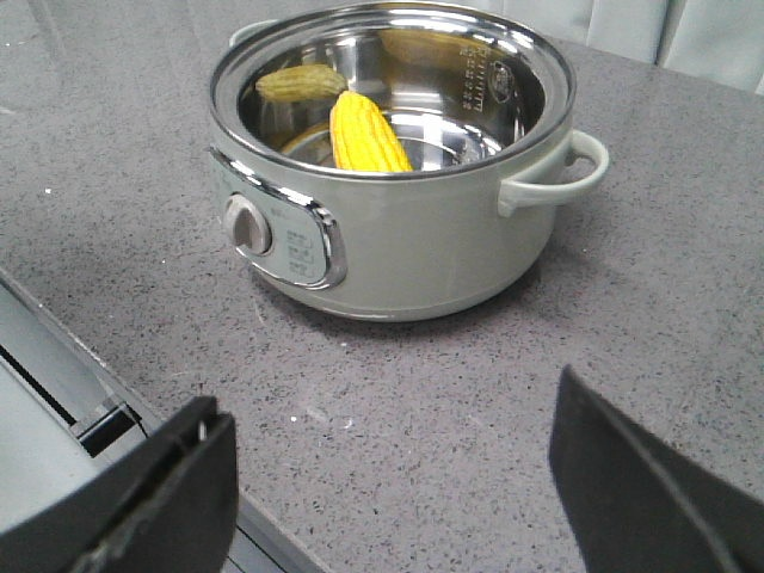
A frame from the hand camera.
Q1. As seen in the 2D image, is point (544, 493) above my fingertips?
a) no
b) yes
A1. a

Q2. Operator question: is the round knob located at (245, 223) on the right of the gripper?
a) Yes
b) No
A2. b

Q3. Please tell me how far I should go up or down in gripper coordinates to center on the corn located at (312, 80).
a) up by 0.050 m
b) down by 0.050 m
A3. a

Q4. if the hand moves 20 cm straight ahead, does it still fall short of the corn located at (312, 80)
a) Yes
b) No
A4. a

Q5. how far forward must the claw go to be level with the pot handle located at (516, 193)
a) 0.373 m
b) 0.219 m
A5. b

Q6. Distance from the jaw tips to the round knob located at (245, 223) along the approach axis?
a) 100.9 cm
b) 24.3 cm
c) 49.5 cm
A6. b

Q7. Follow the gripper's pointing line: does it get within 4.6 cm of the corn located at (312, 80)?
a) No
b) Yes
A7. a

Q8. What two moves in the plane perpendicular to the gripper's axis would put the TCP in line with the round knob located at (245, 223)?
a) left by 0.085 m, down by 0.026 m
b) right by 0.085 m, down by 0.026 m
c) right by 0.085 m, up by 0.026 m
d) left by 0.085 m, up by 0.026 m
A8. a

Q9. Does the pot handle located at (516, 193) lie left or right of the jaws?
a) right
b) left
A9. a

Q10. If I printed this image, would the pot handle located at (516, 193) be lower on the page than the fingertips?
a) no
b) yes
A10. a

